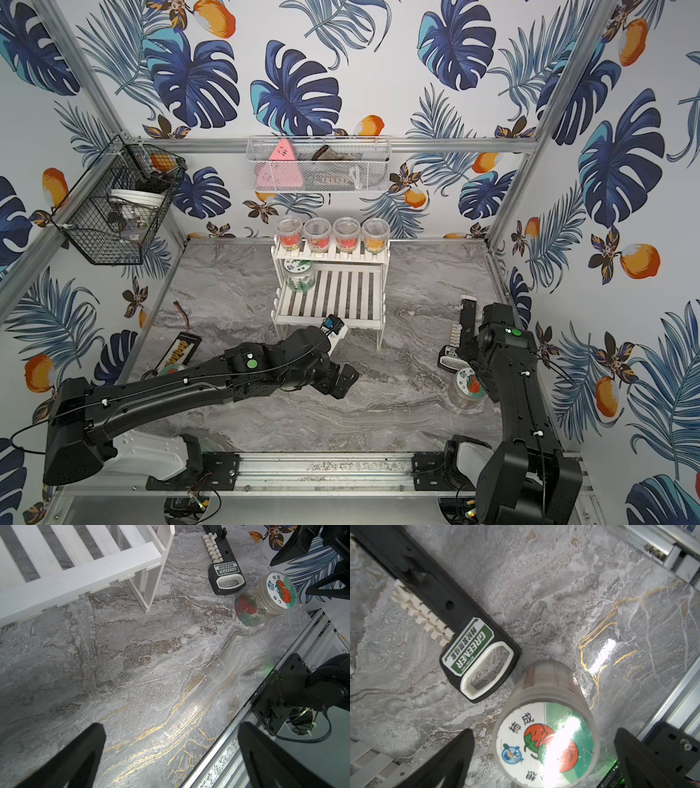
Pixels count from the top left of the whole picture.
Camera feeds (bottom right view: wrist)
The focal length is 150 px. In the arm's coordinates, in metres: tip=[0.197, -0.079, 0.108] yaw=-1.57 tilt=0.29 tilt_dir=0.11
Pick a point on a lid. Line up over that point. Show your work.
Lid: at (543, 743)
Spot straight below the gripper: (548, 721)
Offset right in the image ≈ -0.003 m
Offset up in the image ≈ -0.018 m
Image right, in the arm's axes = (cos(yaw), sin(yaw)) = (cos(-1.57), sin(-1.57)) = (0.001, -1.000)
Image up, in the arm's axes = (-sin(yaw), cos(yaw)) = (1.000, 0.001)
Move = offset right × image right + offset up × image up = -0.003 × (0.001, -1.000) + (-0.018) × (1.000, 0.001) = (-0.018, 0.003) m
Target = tip + move = (0.197, -0.079) + (-0.018, 0.003) = (0.179, -0.076) m
Length of the move = √((-0.018)² + 0.003²) = 0.018 m
Lined up to begin with (within 0.02 m)? 0.018 < 0.02, so yes
